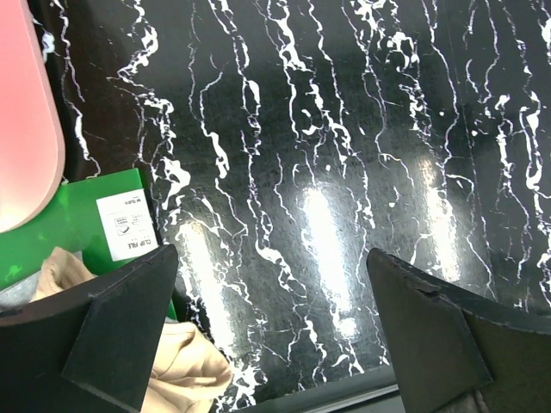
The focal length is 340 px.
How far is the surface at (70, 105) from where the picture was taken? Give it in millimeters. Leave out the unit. 362
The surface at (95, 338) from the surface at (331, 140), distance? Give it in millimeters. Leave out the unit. 348
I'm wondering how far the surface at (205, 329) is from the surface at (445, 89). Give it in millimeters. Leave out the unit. 405
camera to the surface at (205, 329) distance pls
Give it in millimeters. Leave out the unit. 392
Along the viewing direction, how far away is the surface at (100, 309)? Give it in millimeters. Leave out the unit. 83
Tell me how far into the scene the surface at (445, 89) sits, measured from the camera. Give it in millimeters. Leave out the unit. 402
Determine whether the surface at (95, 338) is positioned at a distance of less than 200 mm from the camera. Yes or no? yes
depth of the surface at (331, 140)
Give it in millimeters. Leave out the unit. 392
